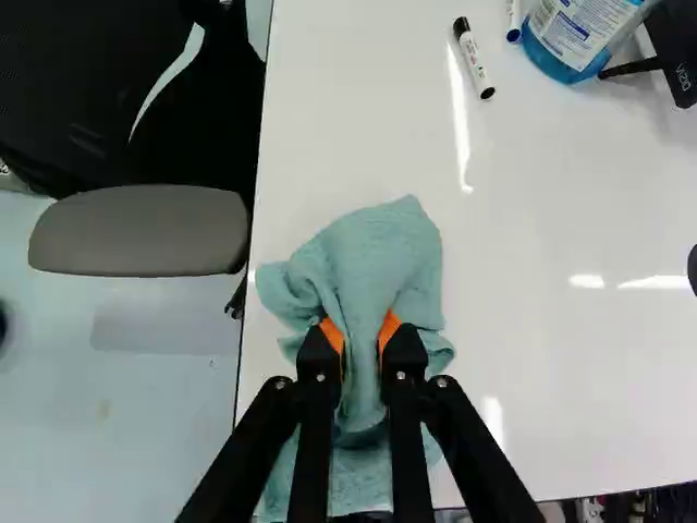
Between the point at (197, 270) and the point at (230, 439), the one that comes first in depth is the point at (230, 439).
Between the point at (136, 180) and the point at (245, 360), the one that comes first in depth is the point at (245, 360).
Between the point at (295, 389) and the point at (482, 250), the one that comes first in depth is the point at (295, 389).
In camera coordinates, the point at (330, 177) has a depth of 0.28 meters.
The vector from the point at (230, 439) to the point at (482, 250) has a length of 0.26 meters.
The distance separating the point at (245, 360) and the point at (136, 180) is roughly 0.50 meters.
